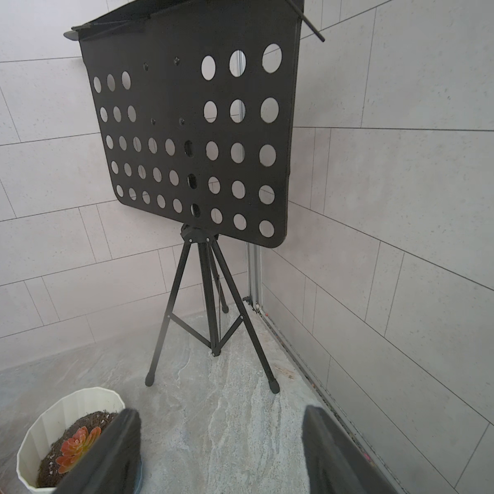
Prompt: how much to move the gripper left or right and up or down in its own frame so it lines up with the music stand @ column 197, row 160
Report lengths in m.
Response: 0.037 m to the left, then 0.032 m up.

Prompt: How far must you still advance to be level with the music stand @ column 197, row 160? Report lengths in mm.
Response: 353 mm.

